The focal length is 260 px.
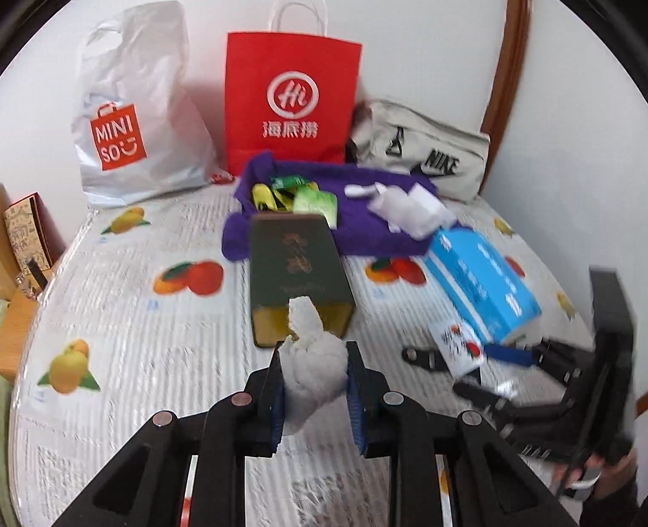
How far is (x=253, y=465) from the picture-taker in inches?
5.53

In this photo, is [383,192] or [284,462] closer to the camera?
[284,462]

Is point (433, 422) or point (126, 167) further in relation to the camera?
point (126, 167)

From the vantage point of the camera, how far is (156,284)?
0.243 m

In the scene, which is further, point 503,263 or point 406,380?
point 503,263

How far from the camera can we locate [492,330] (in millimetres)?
231

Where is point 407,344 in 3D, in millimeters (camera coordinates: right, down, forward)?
(84, 79, 241)

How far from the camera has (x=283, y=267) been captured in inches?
8.05

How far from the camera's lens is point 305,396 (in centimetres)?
9.7

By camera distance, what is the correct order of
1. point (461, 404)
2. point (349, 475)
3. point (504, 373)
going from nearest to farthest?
point (349, 475) < point (461, 404) < point (504, 373)

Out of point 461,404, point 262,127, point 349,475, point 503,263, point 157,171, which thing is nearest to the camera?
point 349,475

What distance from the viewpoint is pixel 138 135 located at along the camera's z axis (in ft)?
0.852

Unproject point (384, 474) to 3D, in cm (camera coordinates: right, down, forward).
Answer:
(4.8, 15.7, 14.6)

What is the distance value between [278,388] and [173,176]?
0.389m

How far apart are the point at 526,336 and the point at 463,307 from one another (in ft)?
0.410

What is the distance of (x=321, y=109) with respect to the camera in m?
0.403

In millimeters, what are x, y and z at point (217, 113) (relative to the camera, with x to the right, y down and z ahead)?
(-212, -311, 437)

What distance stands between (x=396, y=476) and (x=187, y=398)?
0.607ft

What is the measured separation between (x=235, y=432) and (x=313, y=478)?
0.136 meters

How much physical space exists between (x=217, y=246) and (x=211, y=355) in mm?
146

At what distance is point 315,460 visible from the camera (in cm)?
15.1

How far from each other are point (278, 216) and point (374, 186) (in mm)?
234

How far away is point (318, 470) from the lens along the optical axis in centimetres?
14.5
